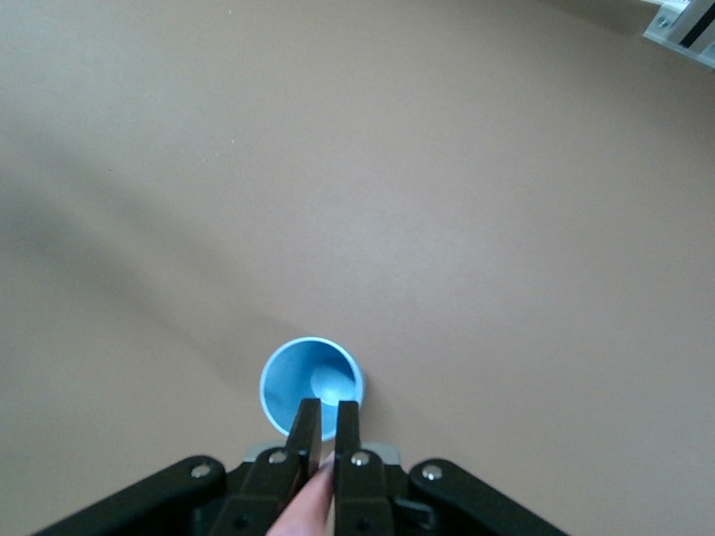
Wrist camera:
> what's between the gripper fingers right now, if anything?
a pink, tapered object
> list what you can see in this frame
A blue cup, black gripper fingers, a pink tapered object, a plain greyish-beige surface and part of a metal fixture in the top right corner.
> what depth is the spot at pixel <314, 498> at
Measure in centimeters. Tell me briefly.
About 11.0 centimeters from the camera.
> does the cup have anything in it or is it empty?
It looks empty.
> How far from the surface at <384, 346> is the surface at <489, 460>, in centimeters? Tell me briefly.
Somewhere around 14.3 centimeters.
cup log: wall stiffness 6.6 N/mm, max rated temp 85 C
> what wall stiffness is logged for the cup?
6.6 N/mm
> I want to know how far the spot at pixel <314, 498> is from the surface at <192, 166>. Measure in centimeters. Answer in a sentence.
It's about 46.0 centimeters.
